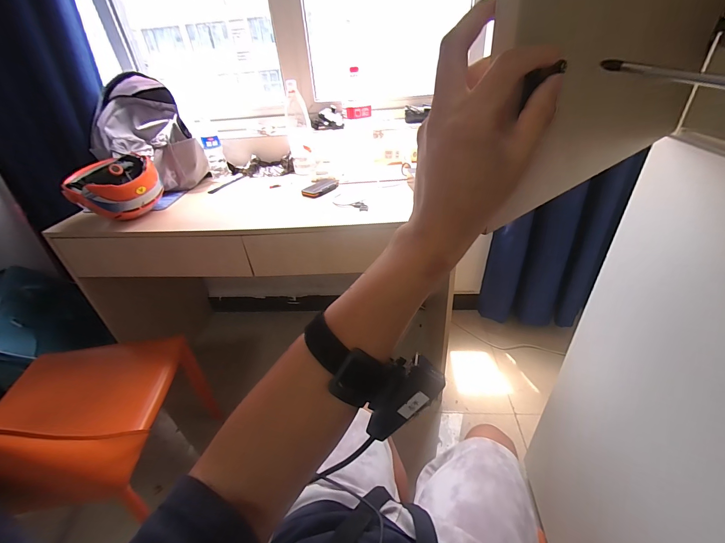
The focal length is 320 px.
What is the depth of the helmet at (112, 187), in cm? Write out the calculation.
Edges: (63, 195), (158, 172)
Real size: about 30.2 cm
Size in pixels = sqrt((158 - 63)^2 + (195 - 172)^2) = 98 px
Depth = focal length * real size / size in pixels = 320 * 30.2 / 98 = 98.6 cm
